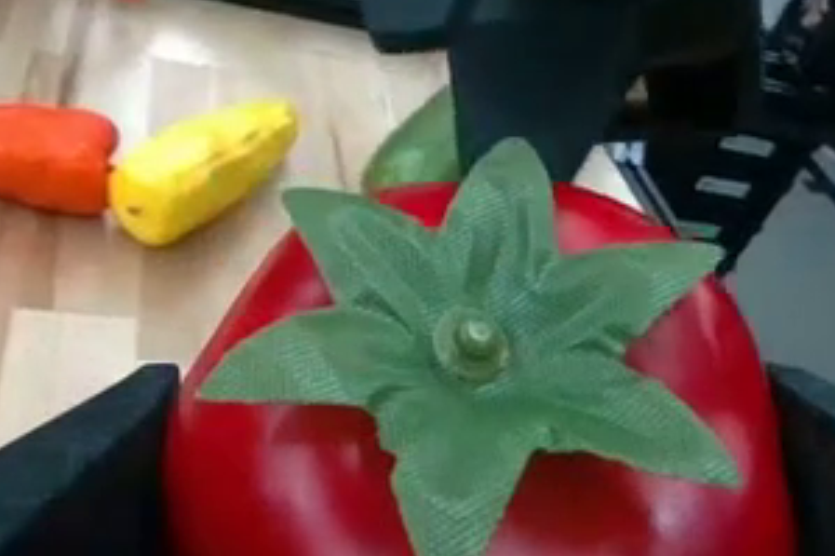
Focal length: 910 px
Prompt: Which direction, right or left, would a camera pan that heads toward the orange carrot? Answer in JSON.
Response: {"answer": "left"}

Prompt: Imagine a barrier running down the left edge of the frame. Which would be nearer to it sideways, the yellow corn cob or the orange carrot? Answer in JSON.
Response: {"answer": "the orange carrot"}

